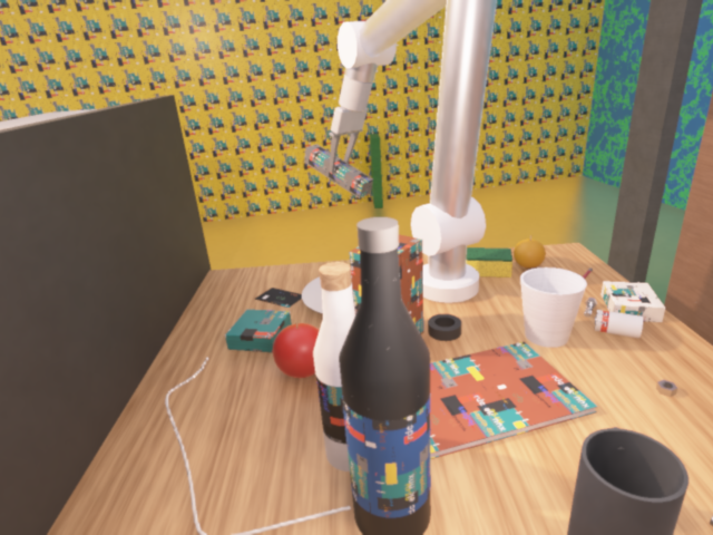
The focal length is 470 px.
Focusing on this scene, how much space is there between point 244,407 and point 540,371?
40.0cm

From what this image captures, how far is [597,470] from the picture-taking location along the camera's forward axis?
411 mm

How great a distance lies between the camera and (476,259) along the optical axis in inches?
36.09

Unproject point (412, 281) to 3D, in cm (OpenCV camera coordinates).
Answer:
(8.3, 2.1, 69.4)

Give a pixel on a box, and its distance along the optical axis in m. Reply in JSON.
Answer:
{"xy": [339, 172], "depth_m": 1.171}

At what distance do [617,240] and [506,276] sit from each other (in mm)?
1874

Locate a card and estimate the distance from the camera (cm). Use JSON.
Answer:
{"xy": [280, 297], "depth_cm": 90.8}

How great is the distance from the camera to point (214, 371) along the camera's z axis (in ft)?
2.299

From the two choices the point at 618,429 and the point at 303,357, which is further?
the point at 303,357

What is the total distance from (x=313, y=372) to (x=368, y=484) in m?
0.261

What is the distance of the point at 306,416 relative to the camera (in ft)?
1.967

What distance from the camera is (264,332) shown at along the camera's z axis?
0.738 metres

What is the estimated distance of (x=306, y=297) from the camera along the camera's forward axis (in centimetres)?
86.7

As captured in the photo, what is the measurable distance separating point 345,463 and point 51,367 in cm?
32.8

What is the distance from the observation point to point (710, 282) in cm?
98.8

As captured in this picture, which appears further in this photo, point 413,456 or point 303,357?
point 303,357

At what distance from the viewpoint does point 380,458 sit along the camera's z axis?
388 millimetres

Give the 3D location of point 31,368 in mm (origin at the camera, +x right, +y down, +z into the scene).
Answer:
(-321, 100, 465)

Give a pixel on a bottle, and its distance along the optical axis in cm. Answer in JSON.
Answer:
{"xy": [386, 396], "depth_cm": 36.1}

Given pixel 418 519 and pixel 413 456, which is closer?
pixel 413 456

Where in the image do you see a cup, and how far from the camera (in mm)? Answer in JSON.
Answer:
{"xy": [550, 309], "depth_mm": 664}
